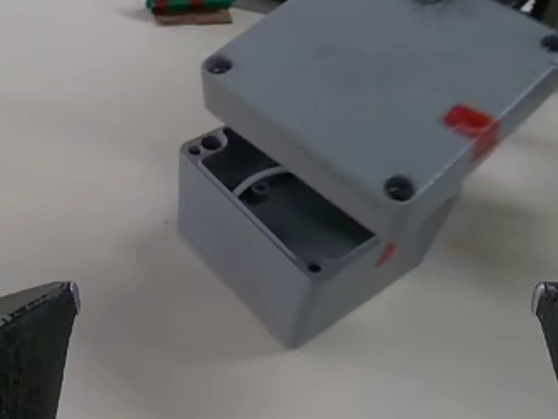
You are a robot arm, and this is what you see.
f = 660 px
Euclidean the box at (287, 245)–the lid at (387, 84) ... 58 mm.
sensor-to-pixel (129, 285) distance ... 235 mm.
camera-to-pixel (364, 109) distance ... 181 mm.
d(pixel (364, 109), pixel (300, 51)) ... 28 mm.
